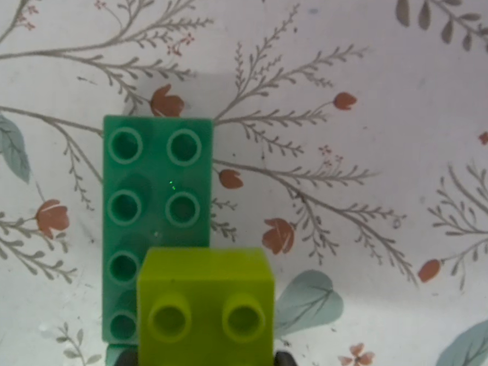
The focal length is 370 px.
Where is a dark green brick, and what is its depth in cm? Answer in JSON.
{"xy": [157, 198], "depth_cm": 10.4}
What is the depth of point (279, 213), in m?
0.125
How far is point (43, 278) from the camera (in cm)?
12.9
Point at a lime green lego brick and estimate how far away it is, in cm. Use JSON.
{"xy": [204, 356], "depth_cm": 8.3}
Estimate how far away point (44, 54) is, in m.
0.122
